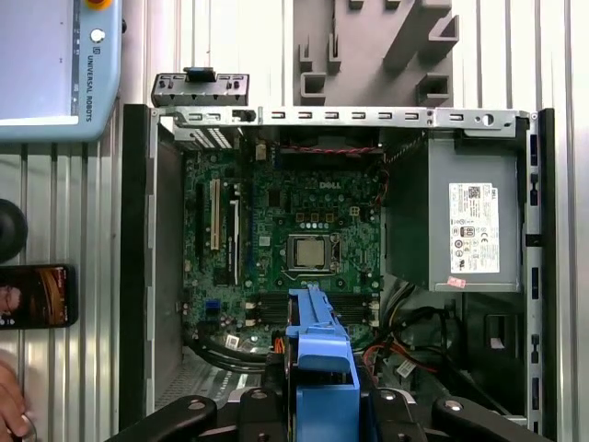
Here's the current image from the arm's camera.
The surface at (69, 339) and the surface at (215, 193) are 10.6 inches apart.
From the camera's viewpoint, the farther of the surface at (409, 257) and the surface at (215, 193) is the surface at (215, 193).
The image puts the surface at (69, 339) at a depth of 18.3 inches.
The distance of the surface at (329, 234) from the surface at (255, 159) is about 5.1 inches.
